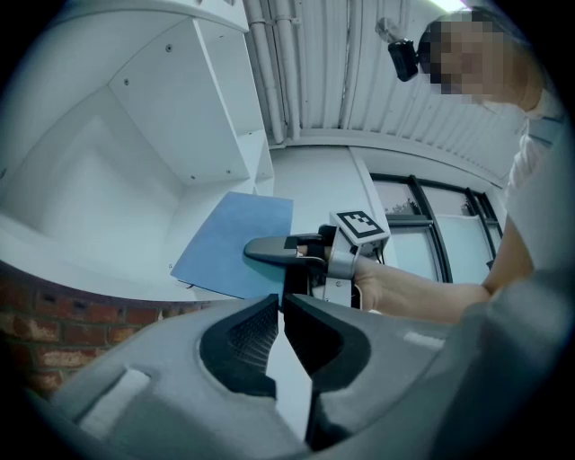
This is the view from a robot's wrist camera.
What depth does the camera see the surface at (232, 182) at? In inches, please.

Around 14.7 inches.

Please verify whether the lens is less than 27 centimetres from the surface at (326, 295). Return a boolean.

True

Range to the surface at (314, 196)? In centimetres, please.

About 107.2 centimetres from the camera.

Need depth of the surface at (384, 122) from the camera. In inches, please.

About 45.0 inches from the camera.

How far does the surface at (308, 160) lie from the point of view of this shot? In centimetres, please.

Its depth is about 127.9 centimetres.

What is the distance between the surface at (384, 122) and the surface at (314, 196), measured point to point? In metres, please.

About 1.350 metres, straight-line.

